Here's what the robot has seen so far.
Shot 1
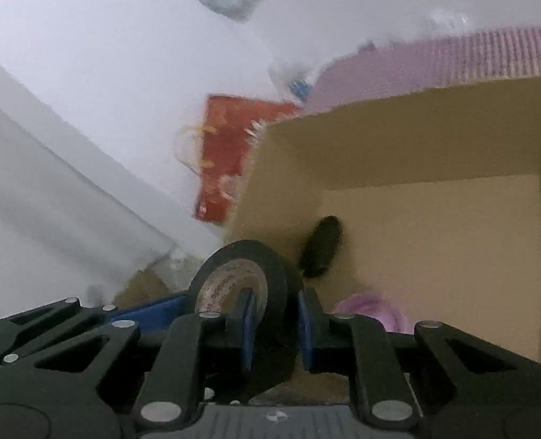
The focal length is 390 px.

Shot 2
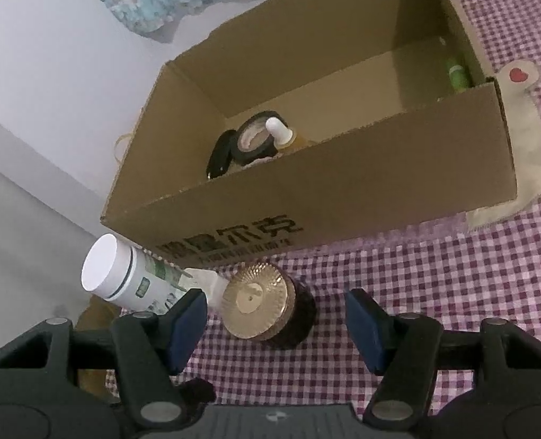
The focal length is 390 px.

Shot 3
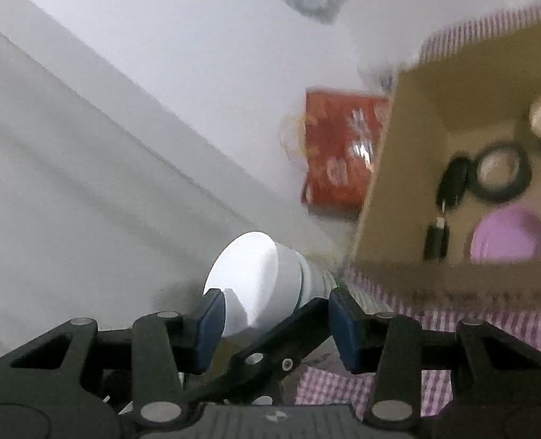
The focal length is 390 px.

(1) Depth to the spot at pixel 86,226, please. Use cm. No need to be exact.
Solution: 102
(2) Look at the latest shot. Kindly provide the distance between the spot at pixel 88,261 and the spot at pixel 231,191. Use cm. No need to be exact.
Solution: 45
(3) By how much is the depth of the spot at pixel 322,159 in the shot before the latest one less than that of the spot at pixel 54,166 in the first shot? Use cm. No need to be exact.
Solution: 78
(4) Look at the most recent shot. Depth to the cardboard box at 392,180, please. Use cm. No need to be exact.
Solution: 31
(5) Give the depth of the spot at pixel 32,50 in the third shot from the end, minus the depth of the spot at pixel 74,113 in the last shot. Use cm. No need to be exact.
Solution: -31
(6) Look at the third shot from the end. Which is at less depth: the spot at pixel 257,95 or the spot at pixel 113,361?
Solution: spot at pixel 113,361
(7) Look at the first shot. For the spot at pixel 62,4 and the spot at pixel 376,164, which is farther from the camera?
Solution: spot at pixel 62,4
